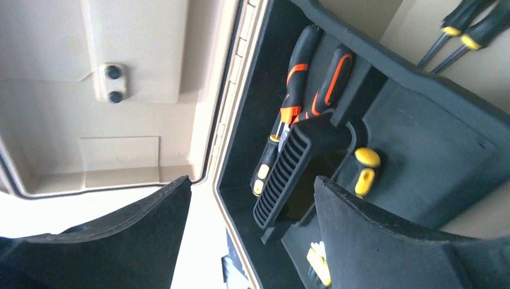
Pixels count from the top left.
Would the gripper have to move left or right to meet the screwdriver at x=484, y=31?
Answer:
Horizontally, the screwdriver at x=484, y=31 is offset from the gripper to the right.
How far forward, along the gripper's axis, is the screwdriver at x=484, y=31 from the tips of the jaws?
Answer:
The remaining forward travel before the fingers are even with the screwdriver at x=484, y=31 is 13.0 cm.
